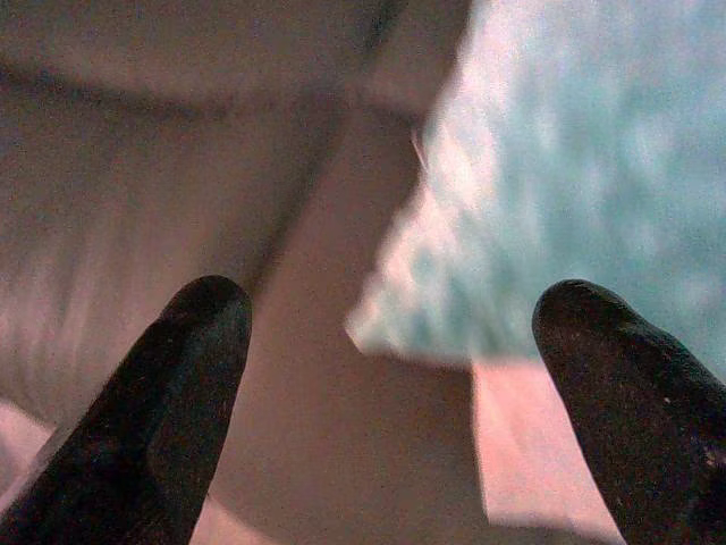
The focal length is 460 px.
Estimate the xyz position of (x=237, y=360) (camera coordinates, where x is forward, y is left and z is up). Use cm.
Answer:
(9.7, 2.8, -1.8)

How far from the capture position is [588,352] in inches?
3.30

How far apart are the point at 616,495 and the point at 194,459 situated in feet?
0.227

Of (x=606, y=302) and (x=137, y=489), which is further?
(x=606, y=302)

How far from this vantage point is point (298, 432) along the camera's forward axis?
0.193 metres

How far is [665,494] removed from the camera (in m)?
0.064

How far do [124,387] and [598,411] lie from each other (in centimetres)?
7.7

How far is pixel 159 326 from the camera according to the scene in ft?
0.256

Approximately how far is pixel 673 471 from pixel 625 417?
0.011 m

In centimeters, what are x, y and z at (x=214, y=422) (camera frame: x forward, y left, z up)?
(8.2, 2.8, -2.6)

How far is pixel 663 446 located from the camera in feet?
0.209

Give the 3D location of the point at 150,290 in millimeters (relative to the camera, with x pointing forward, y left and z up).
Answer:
(227, 109, -7)

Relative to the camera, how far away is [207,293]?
0.092 m

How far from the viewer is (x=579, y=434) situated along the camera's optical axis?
3.44 inches

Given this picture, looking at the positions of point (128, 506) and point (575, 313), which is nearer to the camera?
point (128, 506)

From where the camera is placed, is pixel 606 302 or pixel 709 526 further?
pixel 606 302

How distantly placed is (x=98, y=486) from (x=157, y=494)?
0.034ft

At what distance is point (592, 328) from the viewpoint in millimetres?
84

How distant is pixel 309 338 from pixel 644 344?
5.82 inches

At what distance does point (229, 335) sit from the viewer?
0.296ft
